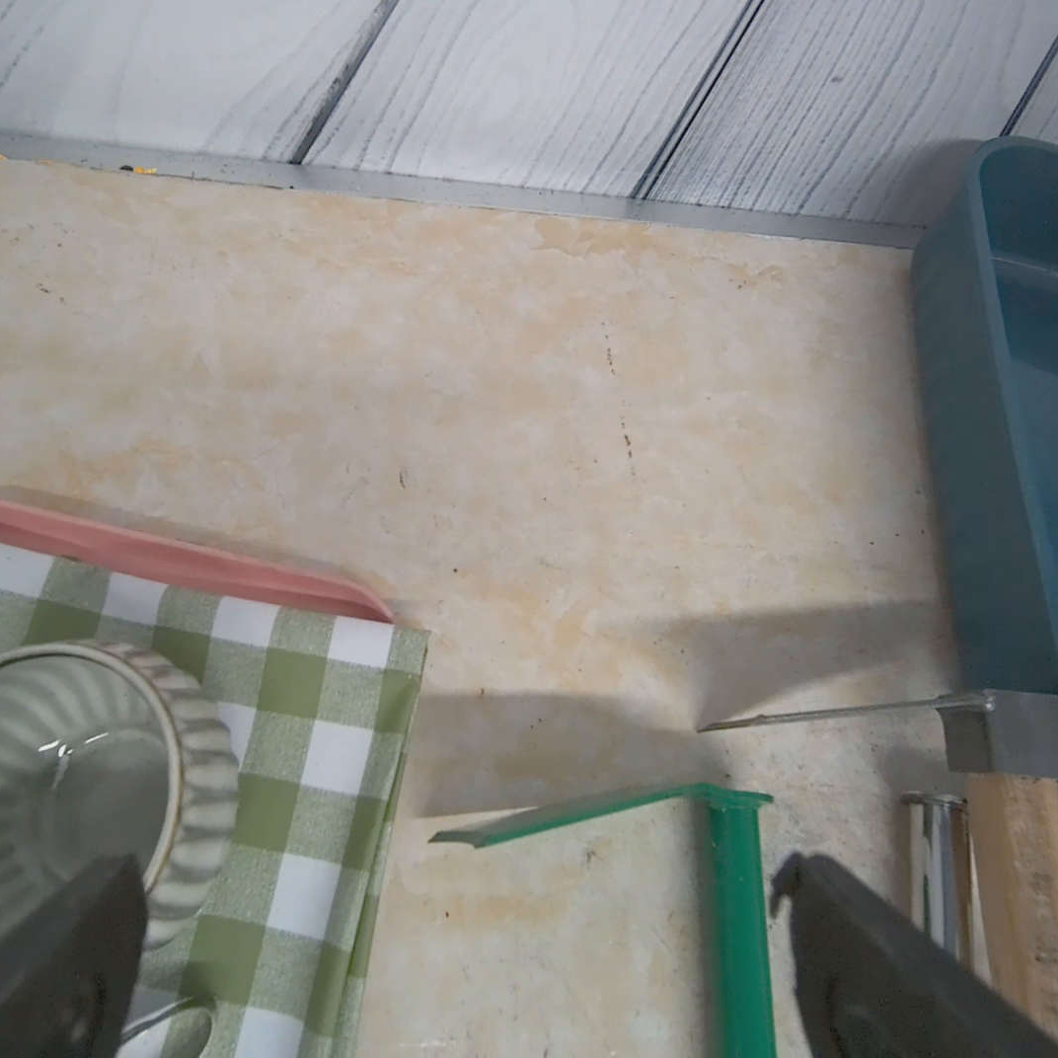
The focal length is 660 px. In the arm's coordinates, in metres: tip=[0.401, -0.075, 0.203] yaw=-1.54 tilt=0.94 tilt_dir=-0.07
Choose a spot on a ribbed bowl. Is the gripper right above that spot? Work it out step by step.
Ribbed bowl: pixel (67, 759)
Spot straight below the gripper: (375, 860)
Gap right in the image ≈ -0.121 m
Gap up in the image ≈ 0.033 m
Image right, in the arm's axes = (cos(yaw), sin(yaw)) = (cos(-1.54), sin(-1.54)) = (0.031, -1.000)
Image up, in the arm's axes = (-sin(yaw), cos(yaw)) = (1.000, 0.031)
Move = gap right · image right + gap up · image up = -0.121 · (0.031, -1.000) + 0.033 · (1.000, 0.031) = (0.029, 0.122) m
Goal = tip + move = (0.401, -0.075) + (0.029, 0.122) = (0.430, 0.047) m
Distance to move = √(0.029² + 0.122²) = 0.125 m
Lined up (within 0.02 m)? 0.125 ≥ 0.02, so no
